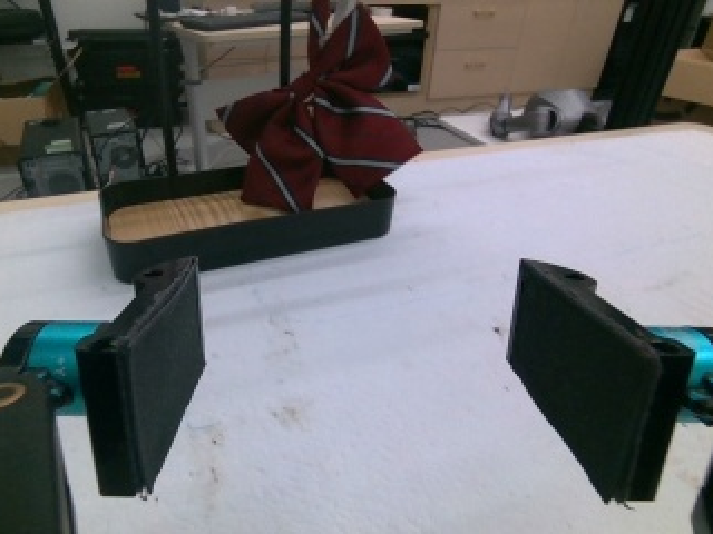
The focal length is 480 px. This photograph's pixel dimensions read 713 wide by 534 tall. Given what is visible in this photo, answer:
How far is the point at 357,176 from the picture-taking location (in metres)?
0.360

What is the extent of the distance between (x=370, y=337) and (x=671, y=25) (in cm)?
147.4

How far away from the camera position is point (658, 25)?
1320mm

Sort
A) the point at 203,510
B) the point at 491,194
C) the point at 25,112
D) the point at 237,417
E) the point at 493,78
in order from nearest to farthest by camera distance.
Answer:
the point at 203,510
the point at 237,417
the point at 491,194
the point at 25,112
the point at 493,78

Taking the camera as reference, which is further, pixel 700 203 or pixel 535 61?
pixel 535 61

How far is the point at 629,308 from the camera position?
0.306m

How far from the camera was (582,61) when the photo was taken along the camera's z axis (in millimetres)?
3624

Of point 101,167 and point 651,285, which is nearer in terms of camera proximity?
point 651,285

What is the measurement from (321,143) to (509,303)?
0.554 ft

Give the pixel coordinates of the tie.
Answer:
(321, 121)

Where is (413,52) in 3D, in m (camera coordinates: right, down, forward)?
(0.363, -1.406, 3.191)

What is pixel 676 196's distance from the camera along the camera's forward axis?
48.5 cm

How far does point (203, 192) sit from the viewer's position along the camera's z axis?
37.1cm

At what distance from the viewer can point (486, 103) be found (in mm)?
3506

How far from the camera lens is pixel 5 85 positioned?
2.161 m

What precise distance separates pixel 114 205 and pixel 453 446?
28.0 cm

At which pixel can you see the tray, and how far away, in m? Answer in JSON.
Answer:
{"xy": [243, 228], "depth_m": 0.297}

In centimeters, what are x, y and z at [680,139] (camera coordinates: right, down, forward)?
(42.4, -16.9, 67.7)

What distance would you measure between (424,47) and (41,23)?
2233mm
